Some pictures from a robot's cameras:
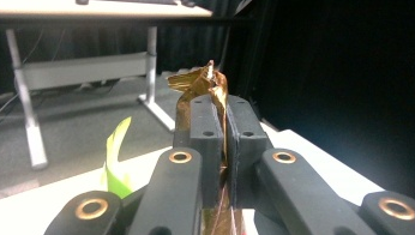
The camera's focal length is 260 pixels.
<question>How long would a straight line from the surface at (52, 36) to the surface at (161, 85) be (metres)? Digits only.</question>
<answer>0.89</answer>
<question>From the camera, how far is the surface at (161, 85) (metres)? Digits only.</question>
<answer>2.23</answer>
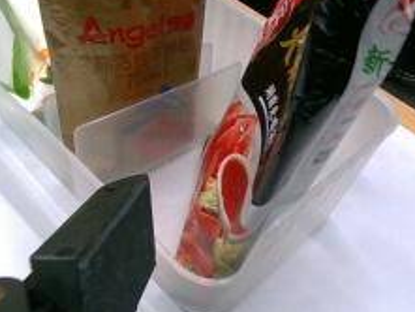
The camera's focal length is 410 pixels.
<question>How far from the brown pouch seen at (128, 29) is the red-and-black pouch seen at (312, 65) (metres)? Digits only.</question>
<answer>0.12</answer>
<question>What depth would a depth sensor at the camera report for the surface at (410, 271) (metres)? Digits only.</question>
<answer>0.25</answer>
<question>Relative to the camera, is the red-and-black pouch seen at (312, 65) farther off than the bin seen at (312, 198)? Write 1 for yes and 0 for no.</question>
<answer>0</answer>
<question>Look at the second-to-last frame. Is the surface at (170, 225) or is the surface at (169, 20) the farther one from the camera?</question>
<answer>surface at (169, 20)</answer>
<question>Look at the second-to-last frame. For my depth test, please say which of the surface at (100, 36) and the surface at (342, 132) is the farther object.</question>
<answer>surface at (100, 36)</answer>
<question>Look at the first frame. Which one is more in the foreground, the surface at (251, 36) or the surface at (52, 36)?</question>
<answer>surface at (251, 36)</answer>
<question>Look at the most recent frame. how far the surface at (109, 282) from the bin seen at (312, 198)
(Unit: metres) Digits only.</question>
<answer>0.11</answer>
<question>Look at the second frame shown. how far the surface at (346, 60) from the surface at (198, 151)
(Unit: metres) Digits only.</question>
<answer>0.20</answer>
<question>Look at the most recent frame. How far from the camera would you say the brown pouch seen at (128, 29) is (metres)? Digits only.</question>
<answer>0.21</answer>
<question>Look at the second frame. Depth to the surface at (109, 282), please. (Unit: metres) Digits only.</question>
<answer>0.08</answer>
